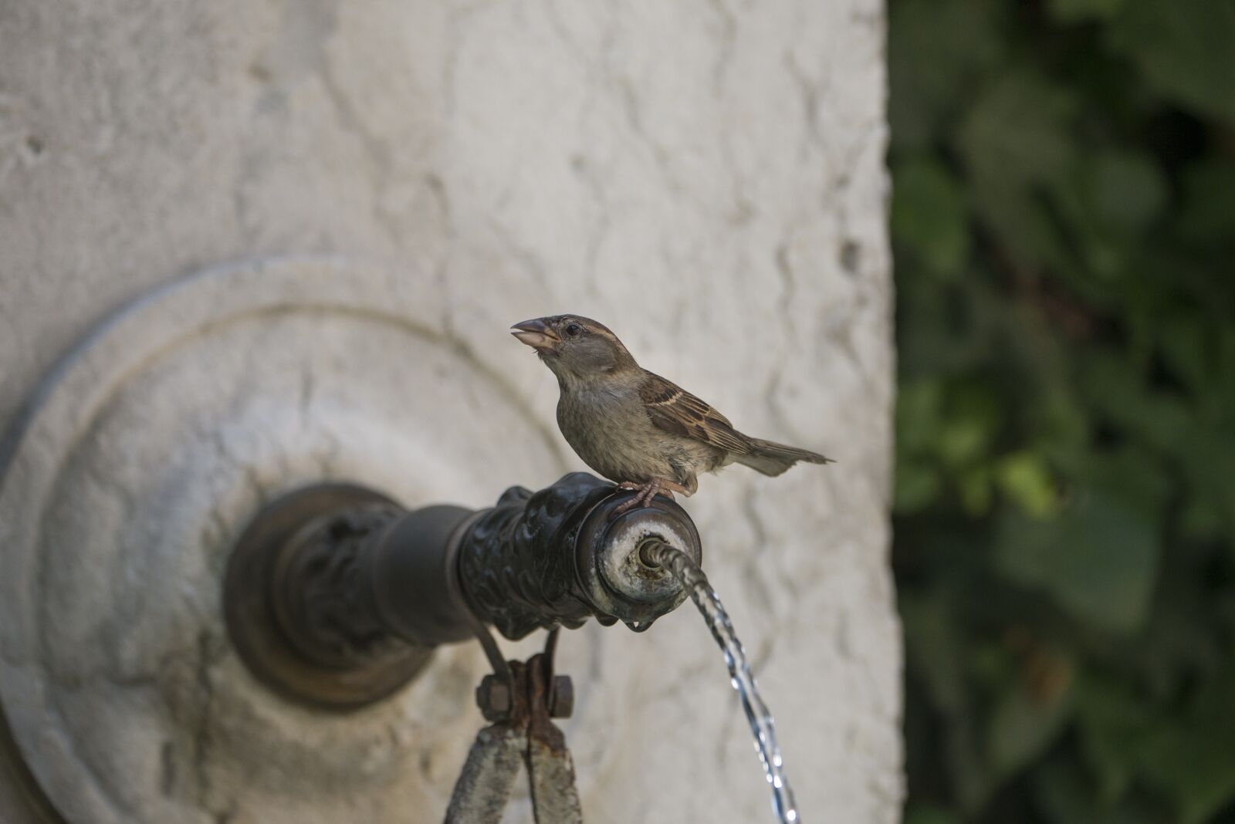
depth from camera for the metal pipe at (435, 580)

822 mm

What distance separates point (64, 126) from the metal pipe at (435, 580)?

290 mm

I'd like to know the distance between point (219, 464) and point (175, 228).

117 mm

